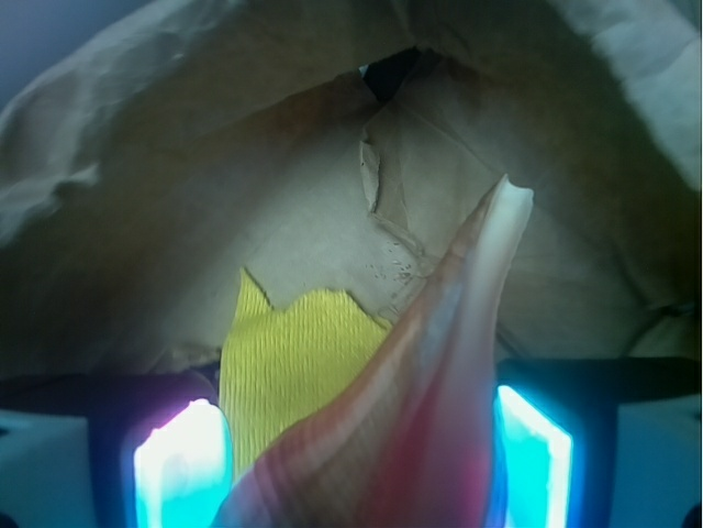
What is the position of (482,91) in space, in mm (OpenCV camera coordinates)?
(61, -72, 144)

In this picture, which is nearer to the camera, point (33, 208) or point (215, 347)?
point (33, 208)

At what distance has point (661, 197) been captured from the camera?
0.118 m

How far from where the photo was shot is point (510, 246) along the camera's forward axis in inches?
6.02

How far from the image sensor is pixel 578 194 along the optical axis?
14.8cm

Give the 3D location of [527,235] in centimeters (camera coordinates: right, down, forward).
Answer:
(8.4, -1.4, 15.4)

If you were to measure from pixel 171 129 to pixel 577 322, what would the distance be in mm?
170

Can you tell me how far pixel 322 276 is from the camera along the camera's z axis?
16.3cm

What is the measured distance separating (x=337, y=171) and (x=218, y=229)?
0.060 m

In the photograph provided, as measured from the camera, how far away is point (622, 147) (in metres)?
0.120

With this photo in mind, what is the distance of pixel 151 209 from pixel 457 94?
134mm

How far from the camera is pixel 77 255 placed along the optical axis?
0.413ft

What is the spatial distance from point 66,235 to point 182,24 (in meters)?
0.082

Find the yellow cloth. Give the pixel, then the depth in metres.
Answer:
(291, 367), 0.147 metres

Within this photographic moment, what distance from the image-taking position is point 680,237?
118mm

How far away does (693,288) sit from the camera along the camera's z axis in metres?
0.120

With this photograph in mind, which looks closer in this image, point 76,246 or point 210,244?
point 76,246

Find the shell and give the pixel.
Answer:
[438, 374]

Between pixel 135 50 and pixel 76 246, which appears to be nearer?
pixel 135 50
